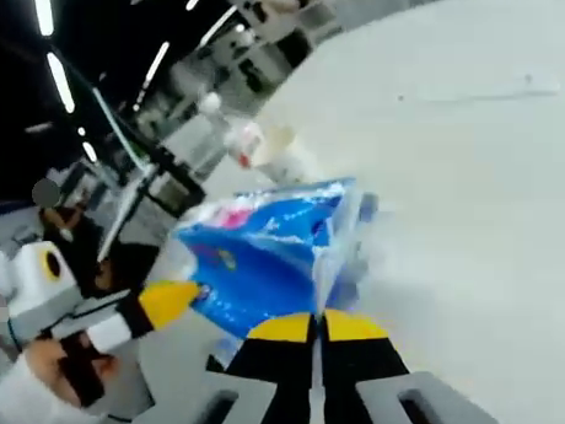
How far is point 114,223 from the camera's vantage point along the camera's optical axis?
545 mm

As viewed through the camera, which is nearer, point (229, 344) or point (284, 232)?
point (284, 232)

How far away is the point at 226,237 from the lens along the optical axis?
6.02 inches

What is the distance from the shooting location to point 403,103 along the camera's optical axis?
0.328 m

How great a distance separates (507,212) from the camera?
154 mm

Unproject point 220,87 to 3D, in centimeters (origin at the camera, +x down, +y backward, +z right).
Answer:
(-225.1, -433.5, -119.4)

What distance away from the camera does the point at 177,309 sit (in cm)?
17.5

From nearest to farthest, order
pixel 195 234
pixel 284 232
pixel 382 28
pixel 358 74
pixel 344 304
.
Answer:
1. pixel 284 232
2. pixel 195 234
3. pixel 344 304
4. pixel 358 74
5. pixel 382 28

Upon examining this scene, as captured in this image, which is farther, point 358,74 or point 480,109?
point 358,74

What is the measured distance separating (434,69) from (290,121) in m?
0.324

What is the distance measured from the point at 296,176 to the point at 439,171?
0.164m

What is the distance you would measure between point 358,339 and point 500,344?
12.5cm

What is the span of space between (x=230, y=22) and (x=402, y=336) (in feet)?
15.747

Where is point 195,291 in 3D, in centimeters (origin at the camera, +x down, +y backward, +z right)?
(6.1, -18.7, -6.7)

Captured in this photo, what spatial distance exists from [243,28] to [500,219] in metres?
4.707

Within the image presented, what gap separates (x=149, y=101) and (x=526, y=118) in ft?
17.597

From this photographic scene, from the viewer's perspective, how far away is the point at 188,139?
1.952 meters

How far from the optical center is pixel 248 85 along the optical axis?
165.58 inches

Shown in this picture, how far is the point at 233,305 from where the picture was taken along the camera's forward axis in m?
0.172

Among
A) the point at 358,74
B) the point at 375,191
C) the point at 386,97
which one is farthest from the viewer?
the point at 358,74

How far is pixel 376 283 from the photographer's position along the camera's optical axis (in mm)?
211

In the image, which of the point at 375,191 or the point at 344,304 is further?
the point at 375,191

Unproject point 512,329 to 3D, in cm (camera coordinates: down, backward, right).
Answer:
(8.5, -11.0, 15.0)
